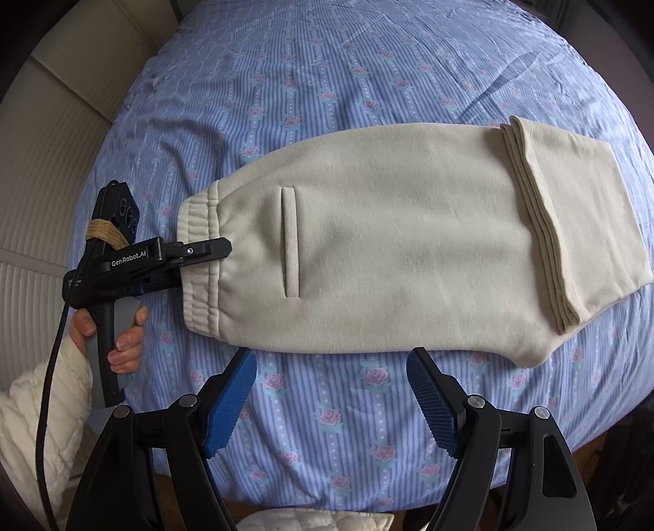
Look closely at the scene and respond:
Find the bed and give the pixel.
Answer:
(368, 61)

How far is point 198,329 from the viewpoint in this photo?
222mm

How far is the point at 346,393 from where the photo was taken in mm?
226

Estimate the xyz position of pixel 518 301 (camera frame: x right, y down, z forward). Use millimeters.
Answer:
(183, 20, 197)

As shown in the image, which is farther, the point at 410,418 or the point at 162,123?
the point at 162,123

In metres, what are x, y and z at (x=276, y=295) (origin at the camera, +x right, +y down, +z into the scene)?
(-0.046, 0.012, 0.210)

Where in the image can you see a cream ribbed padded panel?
[45,172]

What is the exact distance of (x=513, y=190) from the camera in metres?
0.208

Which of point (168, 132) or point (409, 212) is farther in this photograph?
point (168, 132)

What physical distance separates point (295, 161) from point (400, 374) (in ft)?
0.728

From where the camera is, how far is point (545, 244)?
19.0cm

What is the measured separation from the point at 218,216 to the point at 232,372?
0.176 m

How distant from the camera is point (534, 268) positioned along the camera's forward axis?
0.650ft

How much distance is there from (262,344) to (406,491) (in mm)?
234

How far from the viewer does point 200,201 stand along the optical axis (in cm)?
22.6

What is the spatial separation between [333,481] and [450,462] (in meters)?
0.131

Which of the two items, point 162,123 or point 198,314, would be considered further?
point 162,123

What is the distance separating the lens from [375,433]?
216 millimetres

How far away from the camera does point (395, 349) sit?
0.207 metres
